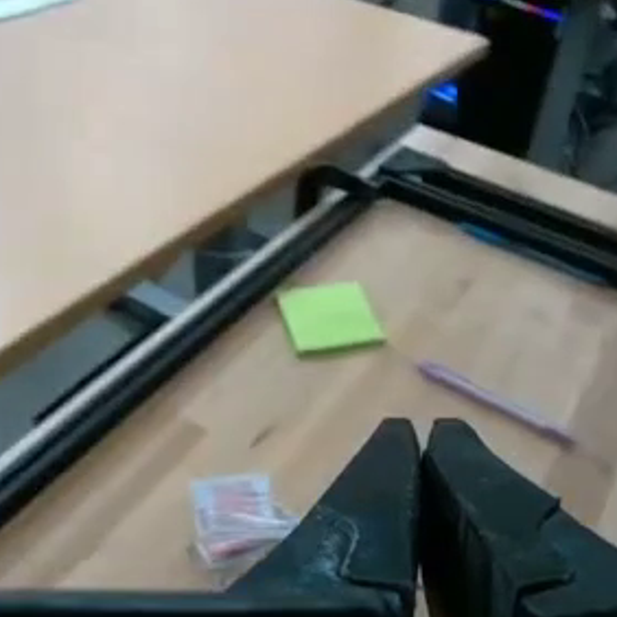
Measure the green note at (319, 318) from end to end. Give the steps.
Actual size: about 7.2 cm
Edge pixels: (288, 324), (370, 310)
Apparent size = sqrt((370 - 288)^2 + (324 - 310)^2) = 83 px
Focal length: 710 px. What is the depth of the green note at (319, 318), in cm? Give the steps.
Depth = focal length * actual size / apparent size = 710 * 7.2 / 83 = 61.6 cm
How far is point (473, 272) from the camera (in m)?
0.677
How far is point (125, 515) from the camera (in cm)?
44.6
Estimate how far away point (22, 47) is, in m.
1.002
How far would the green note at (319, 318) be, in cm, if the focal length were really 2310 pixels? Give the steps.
Depth = focal length * actual size / apparent size = 2310 * 7.2 / 83 = 200.4 cm
